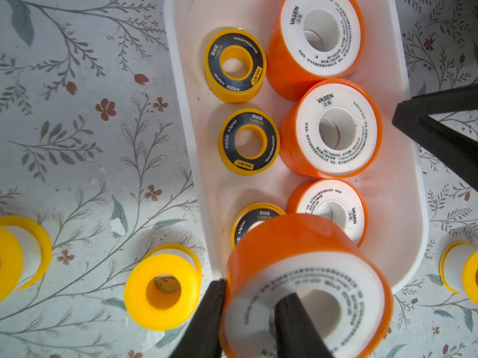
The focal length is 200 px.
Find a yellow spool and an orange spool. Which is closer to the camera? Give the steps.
Yellow spool: at (232, 44), depth ≈ 17.4 cm
Orange spool: at (314, 260), depth ≈ 6.6 cm
Compare the depths: 6.6 < 17.4
Closer: orange spool
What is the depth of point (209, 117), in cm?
18.4
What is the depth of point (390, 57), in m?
0.154
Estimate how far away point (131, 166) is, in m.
0.179
